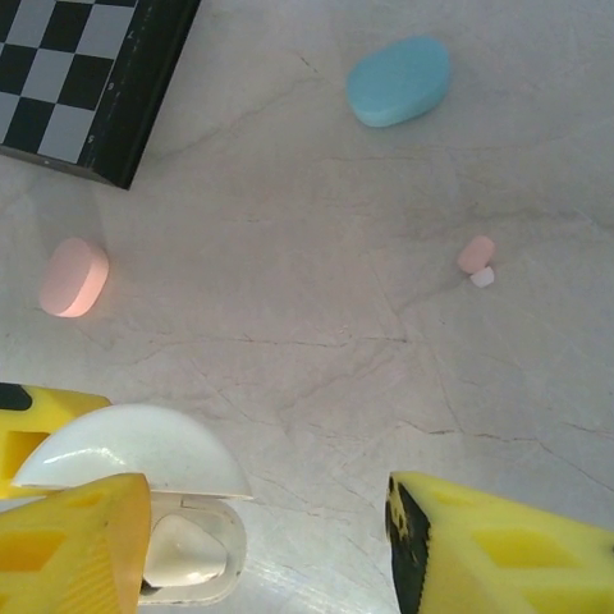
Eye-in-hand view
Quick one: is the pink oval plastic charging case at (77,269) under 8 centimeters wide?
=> yes
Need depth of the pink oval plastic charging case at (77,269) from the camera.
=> 35.9 centimeters
